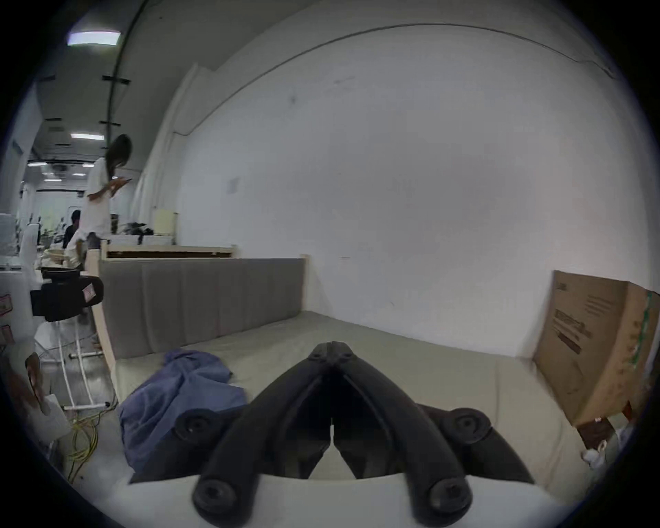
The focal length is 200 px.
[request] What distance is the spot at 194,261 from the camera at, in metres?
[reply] 0.649 m
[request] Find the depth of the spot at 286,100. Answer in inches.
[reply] 56.5 in
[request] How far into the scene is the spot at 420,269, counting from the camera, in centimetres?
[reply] 96.6 cm
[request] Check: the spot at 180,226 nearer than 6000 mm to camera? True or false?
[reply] True
